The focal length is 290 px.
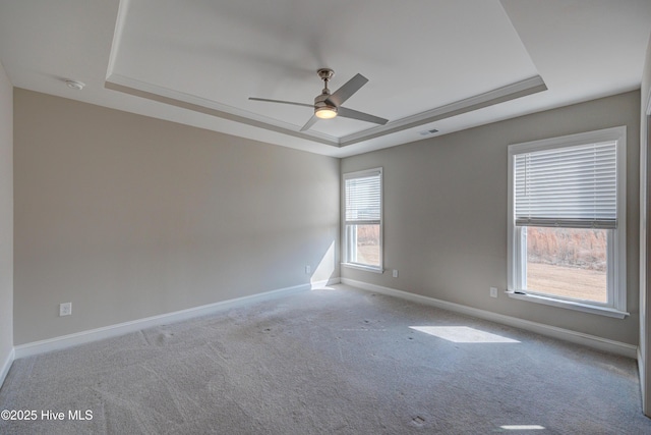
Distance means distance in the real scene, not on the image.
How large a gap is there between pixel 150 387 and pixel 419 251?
3736 mm

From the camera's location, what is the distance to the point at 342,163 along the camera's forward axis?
19.0 ft

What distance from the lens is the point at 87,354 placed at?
2.78 metres

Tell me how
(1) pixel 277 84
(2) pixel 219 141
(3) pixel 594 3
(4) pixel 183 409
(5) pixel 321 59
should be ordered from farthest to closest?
1. (2) pixel 219 141
2. (1) pixel 277 84
3. (5) pixel 321 59
4. (4) pixel 183 409
5. (3) pixel 594 3

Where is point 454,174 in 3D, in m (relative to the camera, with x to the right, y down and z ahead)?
(1.82, -0.60, 4.09)

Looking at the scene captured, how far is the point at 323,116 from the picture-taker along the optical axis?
277 cm

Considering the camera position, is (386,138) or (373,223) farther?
(373,223)

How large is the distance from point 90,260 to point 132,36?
7.52ft

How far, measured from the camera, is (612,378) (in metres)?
2.37

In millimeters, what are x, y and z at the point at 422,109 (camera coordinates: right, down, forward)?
(1229, -1364, 3658)

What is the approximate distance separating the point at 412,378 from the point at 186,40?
10.7ft

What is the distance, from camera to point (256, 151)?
14.9 ft

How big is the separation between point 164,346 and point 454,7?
3809 millimetres

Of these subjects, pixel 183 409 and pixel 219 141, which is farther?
pixel 219 141

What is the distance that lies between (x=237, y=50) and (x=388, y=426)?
9.81ft

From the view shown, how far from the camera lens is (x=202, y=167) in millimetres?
3951

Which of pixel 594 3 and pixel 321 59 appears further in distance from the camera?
pixel 321 59

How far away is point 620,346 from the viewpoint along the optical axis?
2768mm

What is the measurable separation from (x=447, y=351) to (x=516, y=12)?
2.78 m

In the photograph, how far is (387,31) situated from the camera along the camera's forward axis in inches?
84.8

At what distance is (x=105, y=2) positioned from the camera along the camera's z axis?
1.66 meters

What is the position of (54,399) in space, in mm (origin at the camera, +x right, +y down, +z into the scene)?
(-1958, 1315, 2088)

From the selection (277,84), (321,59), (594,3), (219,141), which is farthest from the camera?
(219,141)
